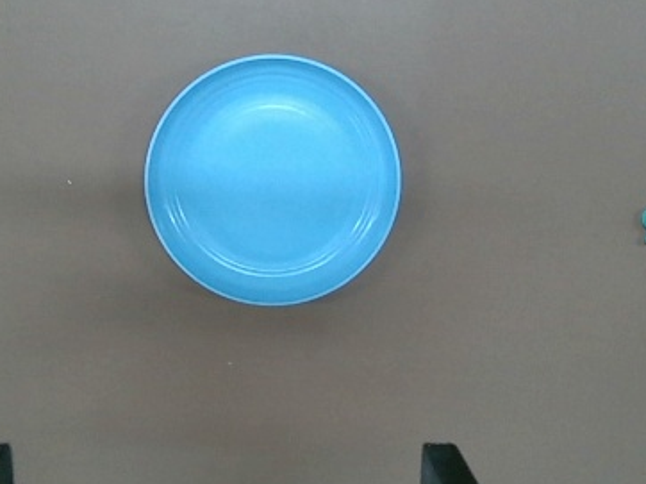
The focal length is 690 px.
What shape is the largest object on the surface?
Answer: It is round, like a circle.
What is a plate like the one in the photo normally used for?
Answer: Serving food
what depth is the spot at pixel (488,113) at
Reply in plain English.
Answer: Seen from the camera, the spot at pixel (488,113) lies at a depth of 22.1 in.
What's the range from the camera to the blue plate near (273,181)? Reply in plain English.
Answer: Along the camera's viewing axis, the blue plate near (273,181) is 21.7 in out.
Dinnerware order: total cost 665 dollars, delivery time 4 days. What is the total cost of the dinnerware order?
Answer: 665 dollars
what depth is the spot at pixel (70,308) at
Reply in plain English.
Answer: Seen from the camera, the spot at pixel (70,308) lies at a depth of 22.3 in.
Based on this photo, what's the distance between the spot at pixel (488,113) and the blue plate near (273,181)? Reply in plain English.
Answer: The estimated distance from the blue plate near (273,181) to the spot at pixel (488,113) is 7.1 in.
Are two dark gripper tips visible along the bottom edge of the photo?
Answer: Yes, two are visible.
